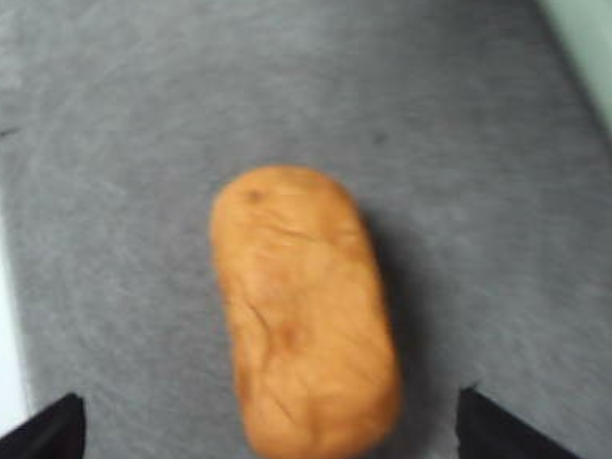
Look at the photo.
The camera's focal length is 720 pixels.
approach-axis distance from the gripper tips to the potato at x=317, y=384:
0.057 m
the potato left/right of gripper:
Right
